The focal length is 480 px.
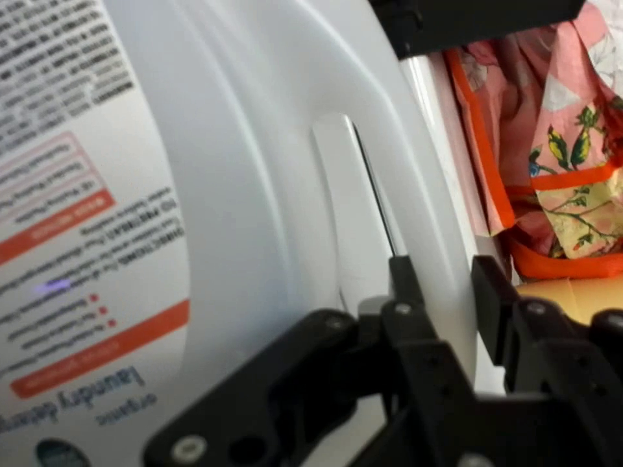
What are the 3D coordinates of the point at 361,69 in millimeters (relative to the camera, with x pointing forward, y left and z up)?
(134, -14, 46)

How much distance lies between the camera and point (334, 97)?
0.456ft

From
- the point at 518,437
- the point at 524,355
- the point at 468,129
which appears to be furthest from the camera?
the point at 468,129

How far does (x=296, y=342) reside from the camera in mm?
112

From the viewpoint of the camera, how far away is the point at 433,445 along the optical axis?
7.1 centimetres

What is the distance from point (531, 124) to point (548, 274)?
0.448 feet

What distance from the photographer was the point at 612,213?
0.310 metres

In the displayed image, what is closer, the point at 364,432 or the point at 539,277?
the point at 364,432

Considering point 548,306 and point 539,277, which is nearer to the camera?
point 548,306

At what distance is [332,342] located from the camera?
0.366 ft

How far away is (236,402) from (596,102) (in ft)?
0.901

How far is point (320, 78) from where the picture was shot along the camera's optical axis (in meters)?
0.137

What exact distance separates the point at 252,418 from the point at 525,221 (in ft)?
1.079

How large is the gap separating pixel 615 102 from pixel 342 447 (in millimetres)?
248

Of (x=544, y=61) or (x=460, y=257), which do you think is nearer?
(x=460, y=257)

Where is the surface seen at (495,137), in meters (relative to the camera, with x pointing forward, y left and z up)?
(0.319, -0.127, 0.066)

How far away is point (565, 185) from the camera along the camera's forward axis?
29.0cm

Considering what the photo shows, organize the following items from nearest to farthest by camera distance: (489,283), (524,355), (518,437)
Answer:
1. (518,437)
2. (524,355)
3. (489,283)

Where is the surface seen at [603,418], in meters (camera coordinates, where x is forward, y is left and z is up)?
(0.075, -0.049, -0.031)

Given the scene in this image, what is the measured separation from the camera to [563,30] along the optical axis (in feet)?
0.843

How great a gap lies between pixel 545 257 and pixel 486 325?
25.4cm

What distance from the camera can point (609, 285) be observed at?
1.132ft

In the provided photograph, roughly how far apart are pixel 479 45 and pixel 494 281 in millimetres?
223
